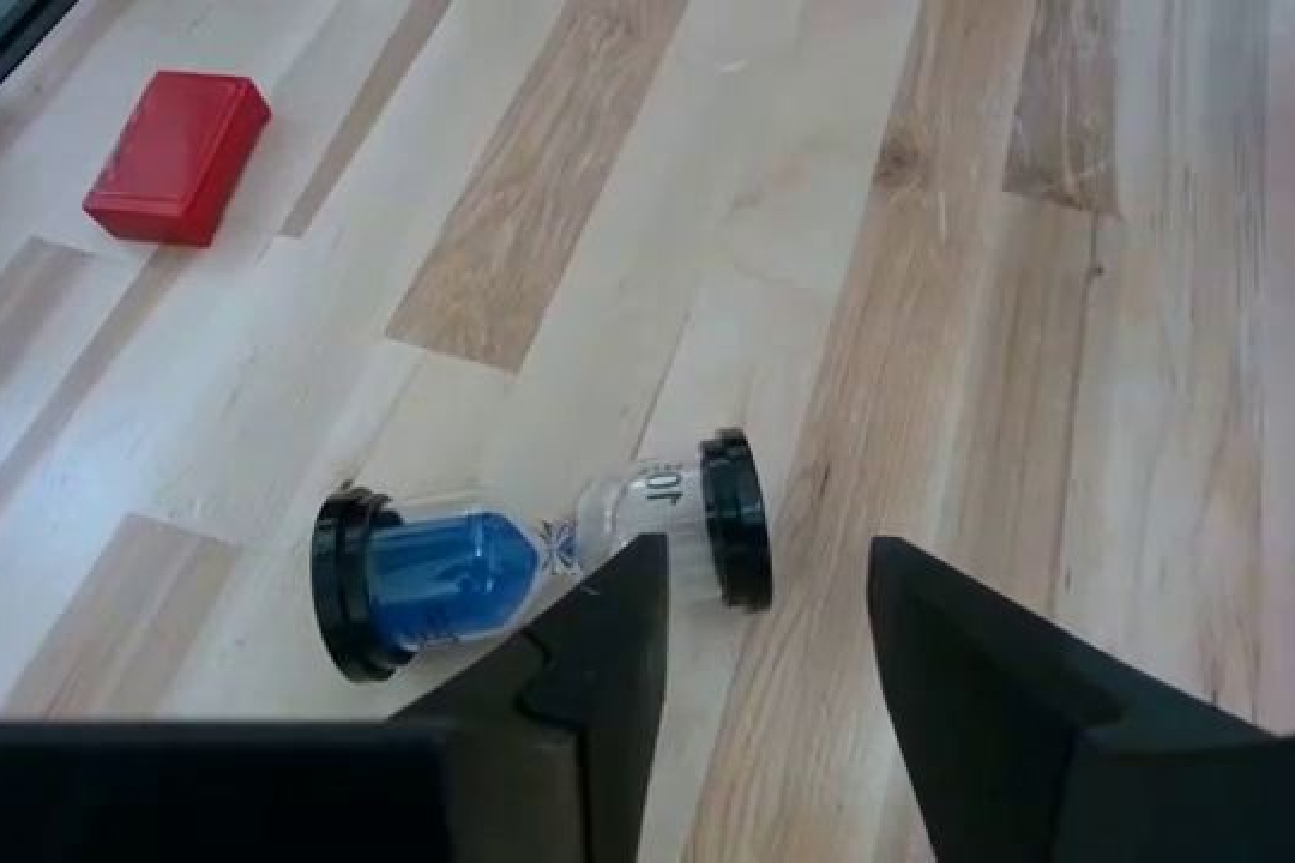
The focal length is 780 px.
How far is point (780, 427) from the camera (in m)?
0.230
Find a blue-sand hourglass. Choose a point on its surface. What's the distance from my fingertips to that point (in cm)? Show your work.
Where the fingertips would meet: pixel (772, 565), depth ≈ 10.9 cm
Blue-sand hourglass: pixel (432, 566), depth ≈ 17.8 cm
Ahead = object depth − fingertip depth = 17.8 − 10.9 = 6.9 cm
Right of the fingertips ≈ -7.1 cm
Down from the fingertips ≈ 1.2 cm
Straight-line distance = √(ahead² + right² + down²) = √(6.9² + (-7.1)² + 1.2²) = 10.0 cm
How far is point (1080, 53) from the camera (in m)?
0.294
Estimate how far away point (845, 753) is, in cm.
19.3
